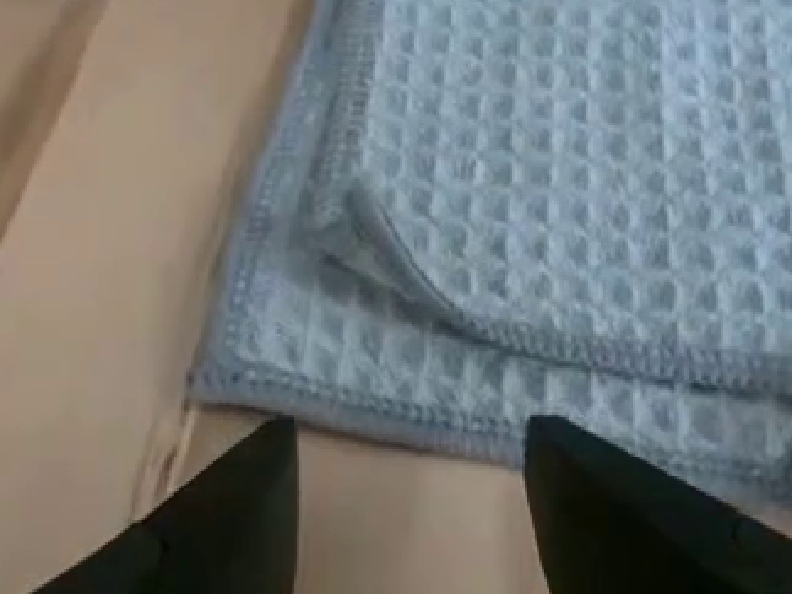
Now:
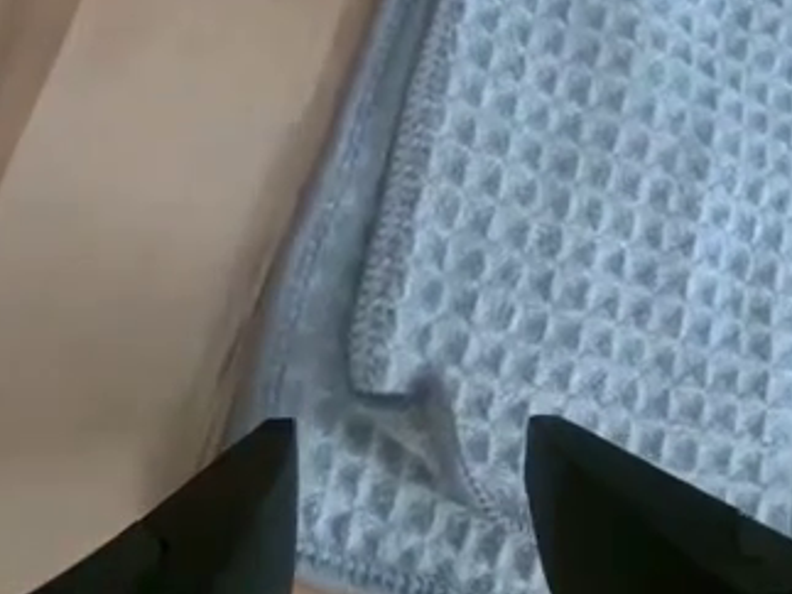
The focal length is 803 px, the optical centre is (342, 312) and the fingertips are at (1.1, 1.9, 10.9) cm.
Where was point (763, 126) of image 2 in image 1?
out of view
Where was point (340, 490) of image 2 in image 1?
[323, 334]
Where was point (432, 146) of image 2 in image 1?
[376, 59]
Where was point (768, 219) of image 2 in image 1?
[746, 44]
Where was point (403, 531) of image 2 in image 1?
[395, 368]
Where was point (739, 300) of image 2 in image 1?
[732, 118]
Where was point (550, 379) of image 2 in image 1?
[525, 214]
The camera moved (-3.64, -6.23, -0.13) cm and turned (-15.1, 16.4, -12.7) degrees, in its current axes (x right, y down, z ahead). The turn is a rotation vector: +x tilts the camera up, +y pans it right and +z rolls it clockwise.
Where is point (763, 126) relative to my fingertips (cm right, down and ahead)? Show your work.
Match in image 1: out of view, so can't triangulate
Depth ~ 16.5 cm
Right of the camera = (x - centre x) * depth / focal length = (763 - 342) * 16.5 / 803 = 8.7 cm
Down from the camera = (y - centre y) * depth / focal length = (126 - 312) * 16.5 / 803 = -3.8 cm
From the fingertips = (right, down, depth) - fingertips = (8.7, -3.8, 16.5) - (1.1, 1.9, 10.9) = (7.6, -5.7, 5.6) cm
Between the fingers? no
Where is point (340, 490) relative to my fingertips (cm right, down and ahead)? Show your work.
Match in image 1: (323, 334)
Lens distortion: small
Without the rotation = (323, 334) rotated by (15.1, -16.4, 12.7) degrees = (101, 82)
Parallax in y = 82 - 490 = -408 px
Pixels from centre = 82 - 312 = -230 px
Depth = (focal length * move down - pixels from centre * move ahead) / parallax = (803 * (-6.23) - (-230) * (-0.13)) / (-408) = (-5002.69 - 29.9) / (-408) = -5032.59 / (-408) = 12.3 cm
Right of the camera = (x - centre x) * depth / focal length = (340 - 342) * 12.3 / 803 = 0.0 cm
Down from the camera = (y - centre y) * depth / focal length = (490 - 312) * 12.3 / 803 = 2.7 cm
From the fingertips = (right, down, depth) - fingertips = (0.0, 2.7, 12.3) - (1.1, 1.9, 10.9) = (-1.1, 0.8, 1.4) cm
Between the fingers? maybe
